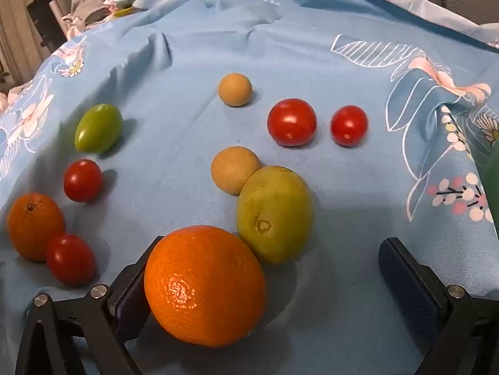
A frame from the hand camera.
<question>Suppose the photo is turned upside down. Does the bright orange at (204,282) end up nearer the bottom than the red tomato at (292,117)?</question>
<answer>no</answer>
<question>In the picture, if the red tomato at (292,117) slid a little to the right, would the sideways gap between the red tomato at (292,117) and the bright orange at (204,282) widen?</question>
<answer>yes</answer>
<question>If this photo were flipped horizontally, which side of the bright orange at (204,282) would the red tomato at (292,117) appear on, right or left?</question>
<answer>left</answer>
<question>Would the red tomato at (292,117) take up less of the picture if it were relocated to the bright orange at (204,282)'s position?</question>
<answer>no</answer>
